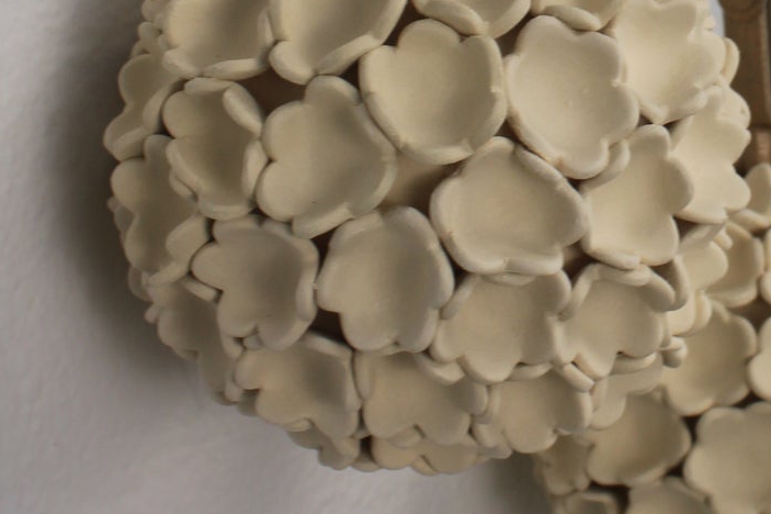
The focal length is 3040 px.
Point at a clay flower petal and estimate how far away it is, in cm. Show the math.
Pixel: (567, 95)
Edges: (528, 21), (605, 164)
Span in the image = √((605 - 528)² + (164 - 21)²) = 162 px
True span ≈ 3.0 cm
Depth = focal length · true span / span in the image = 3040 · 3.0 / 162 = 56.3 cm
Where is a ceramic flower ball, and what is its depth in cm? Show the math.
Pixel: (424, 164)
Edges: (116, 212), (744, 112)
Span in the image = √((744 - 116)² + (212 - 112)²) = 636 px
True span ≈ 11.5 cm
Depth = focal length · true span / span in the image = 3040 · 11.5 / 636 = 55.0 cm
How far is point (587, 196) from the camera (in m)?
0.55
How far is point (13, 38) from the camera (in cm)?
57.7
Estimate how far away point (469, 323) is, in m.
0.55
